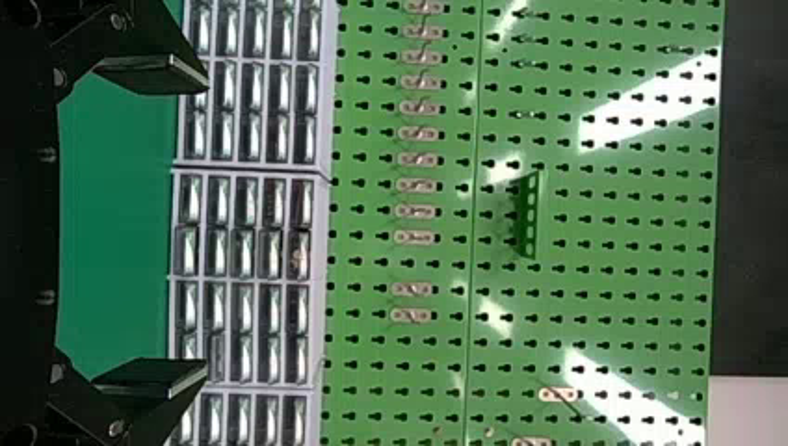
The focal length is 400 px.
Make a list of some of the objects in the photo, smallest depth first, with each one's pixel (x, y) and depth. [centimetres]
1. shiny metal part: [270, 240]; 59.7 cm
2. shiny metal part: [216, 240]; 60.1 cm
3. shiny metal part: [190, 186]; 60.2 cm
4. shiny metal part: [300, 242]; 60.2 cm
5. shiny metal part: [218, 186]; 60.4 cm
6. shiny metal part: [246, 188]; 60.7 cm
7. shiny metal part: [302, 205]; 60.9 cm
8. green perforated board: [525, 199]; 76.1 cm

